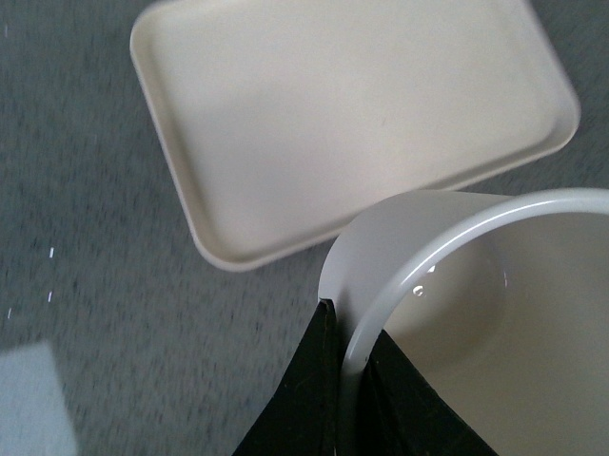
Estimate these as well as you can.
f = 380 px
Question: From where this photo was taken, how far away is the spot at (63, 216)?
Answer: Around 27.8 cm.

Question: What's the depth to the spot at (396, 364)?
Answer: Close to 7.4 cm.

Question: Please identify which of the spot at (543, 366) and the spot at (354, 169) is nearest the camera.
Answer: I'd say the spot at (543, 366).

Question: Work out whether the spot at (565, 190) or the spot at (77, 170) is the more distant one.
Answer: Probably the spot at (77, 170).

